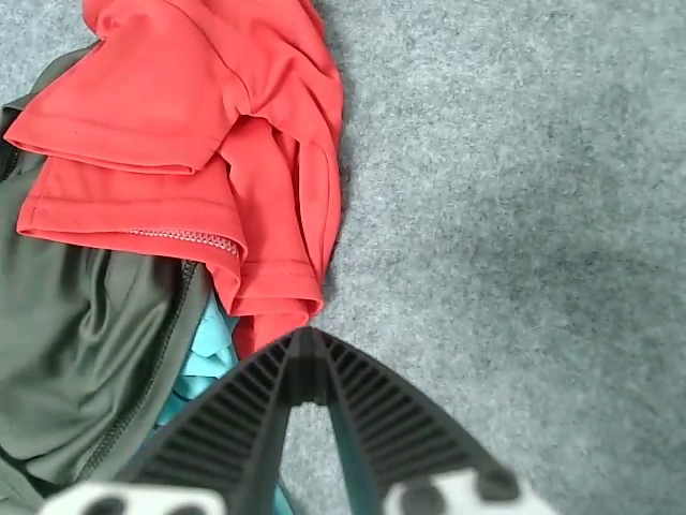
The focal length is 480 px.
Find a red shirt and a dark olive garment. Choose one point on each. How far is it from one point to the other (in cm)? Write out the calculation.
Red shirt: pixel (189, 134), depth ~ 22.8 cm
Dark olive garment: pixel (99, 324), depth ~ 22.8 cm
Difference across the image ~ 9.9 cm
Depth difference = 22.8 - 22.8 = 0.0 cm
Straight-line distance = sqrt(difference across the image**2 + depth difference**2) = sqrt(9.9**2 + 0.0**2) = 9.9 cm
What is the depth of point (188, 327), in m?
0.22
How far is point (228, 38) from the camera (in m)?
0.24
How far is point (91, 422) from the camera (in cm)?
21.8
